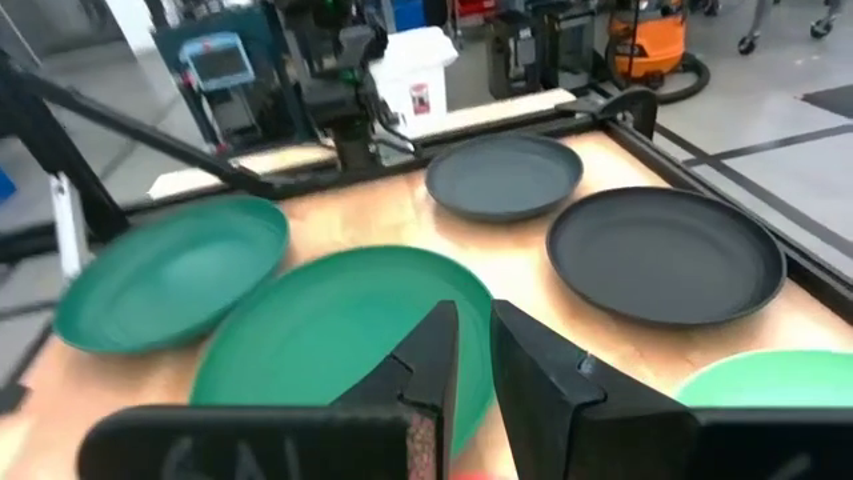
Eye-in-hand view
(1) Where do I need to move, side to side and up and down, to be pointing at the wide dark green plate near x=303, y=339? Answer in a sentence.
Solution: I'd say 0.127 m left and 0.167 m down.
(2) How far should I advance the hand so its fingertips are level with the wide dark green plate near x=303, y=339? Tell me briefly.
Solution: Close to 0.243 m.
